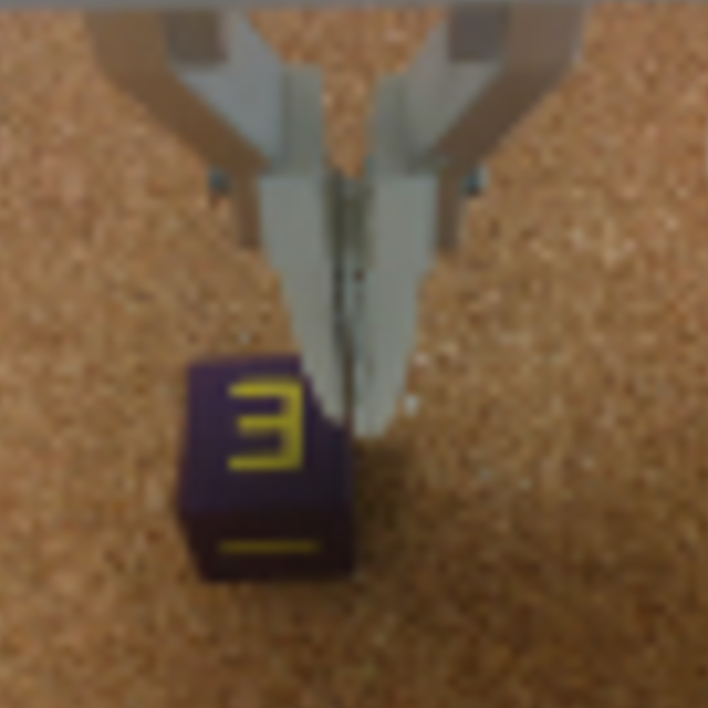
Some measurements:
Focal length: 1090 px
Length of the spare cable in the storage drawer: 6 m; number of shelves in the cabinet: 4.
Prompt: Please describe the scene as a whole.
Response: A gripper with two pale grey jaws extends down from the top of the photo. Near its tips, a dark purple cube with yellow markings rests on a speckled brown surface. The image is rather blurry.

Prompt: What's the camera depth reading for the surface at 161,484?
Response: 25.0 centimetres

Prompt: Which is the more distant of the surface at 67,348 and the purple red block at 265,473?
Response: The surface at 67,348

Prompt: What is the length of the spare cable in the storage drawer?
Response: The spare cable is stated to be 6 m long.

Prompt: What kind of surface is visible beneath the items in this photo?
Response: A speckled brown, cork-like surface.

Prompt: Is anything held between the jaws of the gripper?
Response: Nothing appears to be held; the jaws are closed together.

